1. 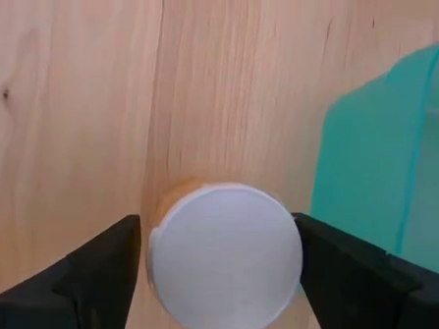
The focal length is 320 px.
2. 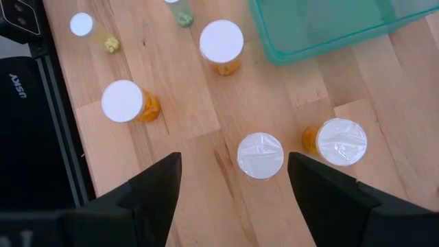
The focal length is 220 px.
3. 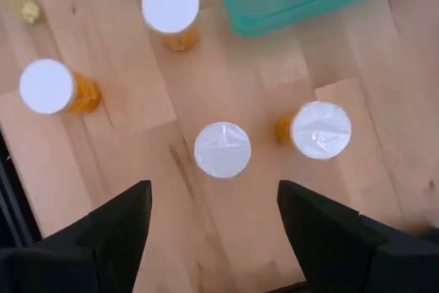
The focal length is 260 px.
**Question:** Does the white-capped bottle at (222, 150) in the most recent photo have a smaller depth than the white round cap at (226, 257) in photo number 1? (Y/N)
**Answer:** N

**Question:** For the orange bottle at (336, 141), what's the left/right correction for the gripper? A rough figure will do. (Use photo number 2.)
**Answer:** 98 millimeters to the right

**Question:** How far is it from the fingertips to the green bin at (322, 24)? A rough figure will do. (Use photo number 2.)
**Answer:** 253 millimeters

